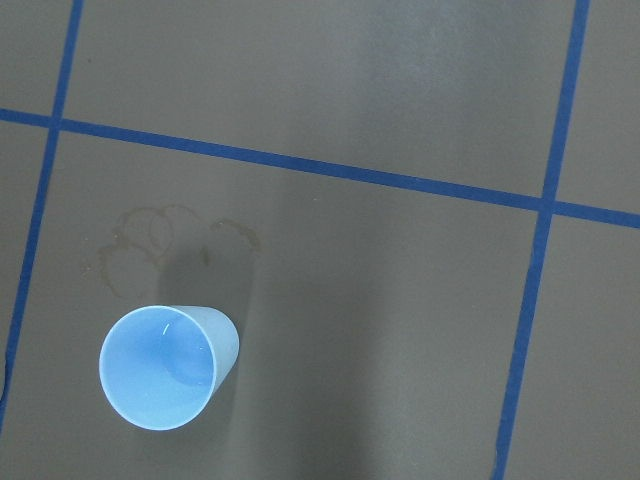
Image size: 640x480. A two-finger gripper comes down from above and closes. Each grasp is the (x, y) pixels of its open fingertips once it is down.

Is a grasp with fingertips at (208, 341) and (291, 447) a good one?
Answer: No

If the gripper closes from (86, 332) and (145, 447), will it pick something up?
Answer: No

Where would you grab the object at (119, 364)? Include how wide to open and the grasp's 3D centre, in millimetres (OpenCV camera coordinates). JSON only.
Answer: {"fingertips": [[178, 291], [231, 392]], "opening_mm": 90, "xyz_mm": [-91, 81, 363]}

